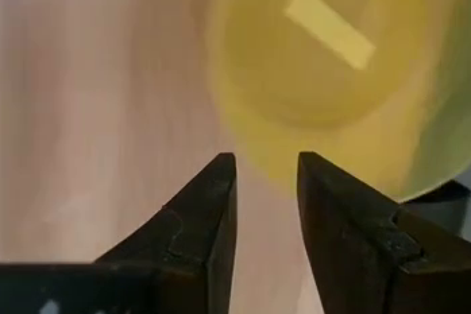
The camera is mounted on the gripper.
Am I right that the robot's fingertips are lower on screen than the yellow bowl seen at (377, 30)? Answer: Yes.
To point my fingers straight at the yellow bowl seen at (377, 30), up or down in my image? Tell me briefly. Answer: Up, in its own frame.
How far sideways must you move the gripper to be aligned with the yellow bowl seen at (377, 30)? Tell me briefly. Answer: Maybe 52 mm right.
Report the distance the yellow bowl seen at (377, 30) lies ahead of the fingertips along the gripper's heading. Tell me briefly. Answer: Roughly 88 mm.
